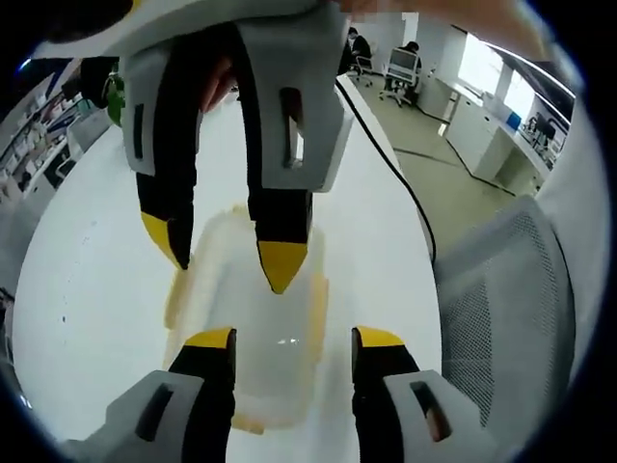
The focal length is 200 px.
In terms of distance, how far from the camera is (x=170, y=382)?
4.4 cm

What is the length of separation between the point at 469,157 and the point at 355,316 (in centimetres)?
258.1

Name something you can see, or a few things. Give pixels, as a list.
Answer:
- grey mesh chair (511,290)
- black cable (387,154)
- clear plastic container (252,324)
- white table (86,270)

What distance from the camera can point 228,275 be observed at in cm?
22.4

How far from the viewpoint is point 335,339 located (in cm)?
18.8

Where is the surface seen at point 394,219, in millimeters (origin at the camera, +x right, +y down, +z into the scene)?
(131, -22, 272)

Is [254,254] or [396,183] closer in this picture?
[254,254]

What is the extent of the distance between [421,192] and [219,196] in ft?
5.222

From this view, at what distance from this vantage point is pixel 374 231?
0.857 feet

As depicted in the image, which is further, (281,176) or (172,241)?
(172,241)

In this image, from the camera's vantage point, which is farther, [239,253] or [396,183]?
[396,183]

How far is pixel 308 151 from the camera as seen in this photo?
0.198 feet

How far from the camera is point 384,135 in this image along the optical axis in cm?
40.5

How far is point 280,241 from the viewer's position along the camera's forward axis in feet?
0.268

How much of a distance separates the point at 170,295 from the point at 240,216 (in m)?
0.142

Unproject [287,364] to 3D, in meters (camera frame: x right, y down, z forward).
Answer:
(-0.016, 0.128, 0.173)

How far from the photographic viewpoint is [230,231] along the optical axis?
0.841 feet

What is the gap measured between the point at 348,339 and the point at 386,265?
10.0 cm
